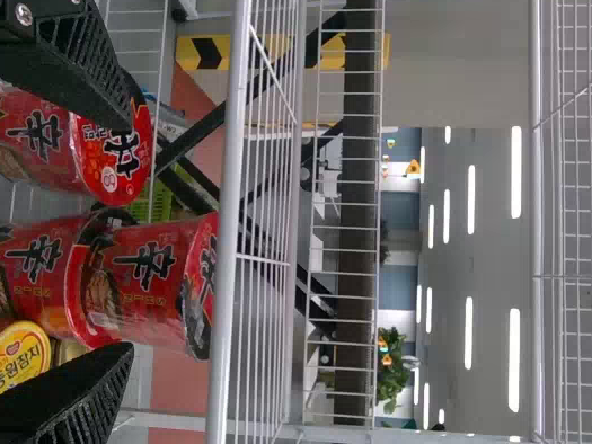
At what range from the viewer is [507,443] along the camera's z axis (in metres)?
0.456

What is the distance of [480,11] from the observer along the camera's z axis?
5.024 feet

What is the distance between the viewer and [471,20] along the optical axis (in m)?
1.534

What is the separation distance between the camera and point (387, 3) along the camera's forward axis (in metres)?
1.589

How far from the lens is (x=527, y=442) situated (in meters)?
0.455

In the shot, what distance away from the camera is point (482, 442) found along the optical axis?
1.517ft

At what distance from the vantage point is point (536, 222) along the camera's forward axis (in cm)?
48.7

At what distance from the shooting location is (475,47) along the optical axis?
1523 millimetres
